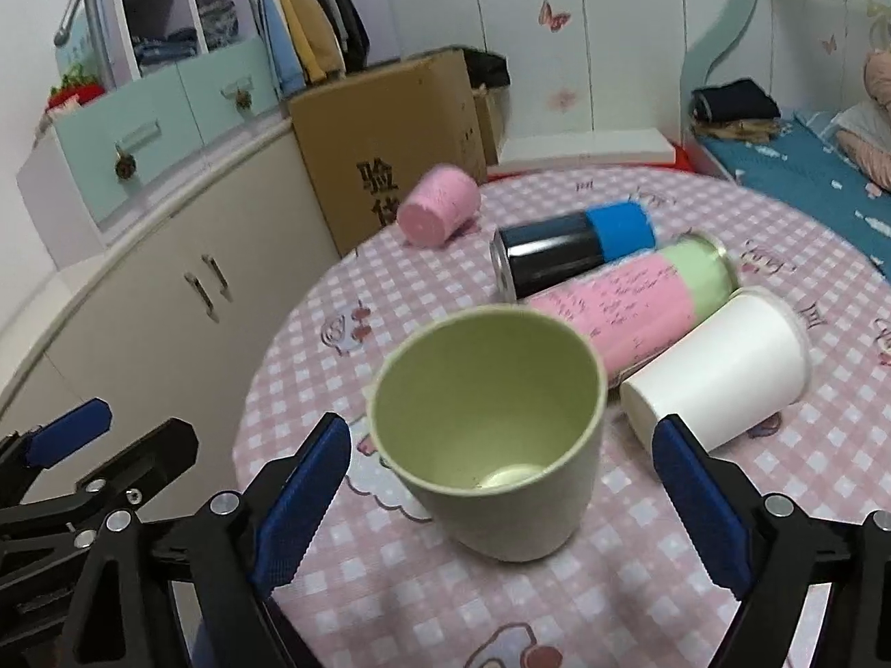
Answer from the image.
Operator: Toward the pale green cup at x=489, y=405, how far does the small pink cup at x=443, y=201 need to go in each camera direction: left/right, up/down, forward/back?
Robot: 4.7cm to the right, 14.2cm down and 20.7cm back
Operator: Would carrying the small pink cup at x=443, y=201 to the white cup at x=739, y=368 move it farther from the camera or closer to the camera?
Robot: closer
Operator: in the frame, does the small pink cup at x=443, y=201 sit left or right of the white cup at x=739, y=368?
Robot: left
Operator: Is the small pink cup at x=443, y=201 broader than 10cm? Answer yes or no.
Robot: no
